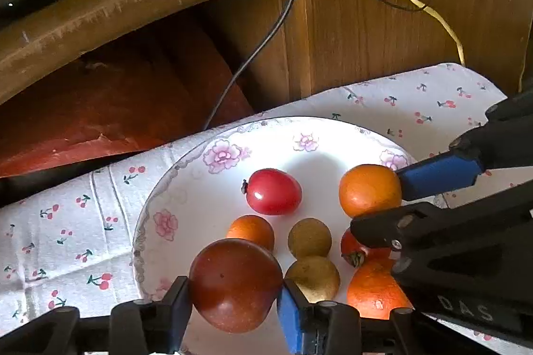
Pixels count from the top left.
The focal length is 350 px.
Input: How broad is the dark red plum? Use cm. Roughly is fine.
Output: 4 cm
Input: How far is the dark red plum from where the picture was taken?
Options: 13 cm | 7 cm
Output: 13 cm
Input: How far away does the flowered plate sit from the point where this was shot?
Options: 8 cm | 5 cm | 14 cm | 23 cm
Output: 23 cm
